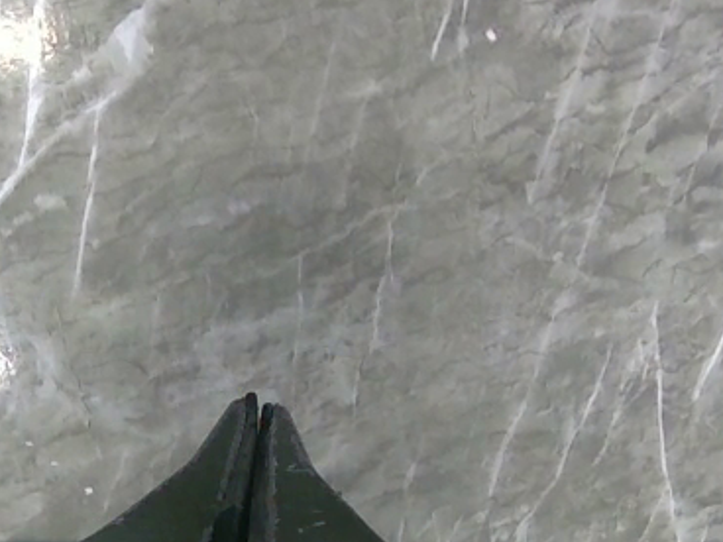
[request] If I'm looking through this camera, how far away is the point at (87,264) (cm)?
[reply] 24.1
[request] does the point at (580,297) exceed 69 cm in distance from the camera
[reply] nope
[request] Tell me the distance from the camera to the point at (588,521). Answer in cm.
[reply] 32.5
